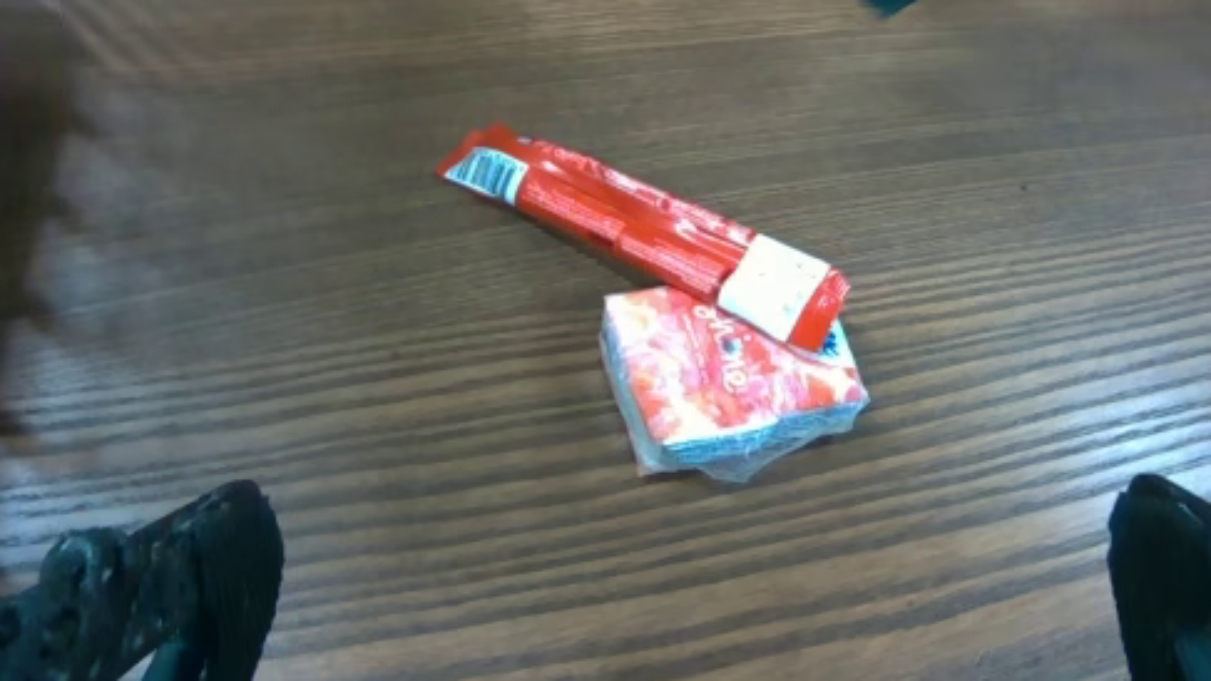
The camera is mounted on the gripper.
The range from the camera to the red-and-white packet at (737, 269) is 10 inches.
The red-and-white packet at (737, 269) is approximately 1 inch in width.
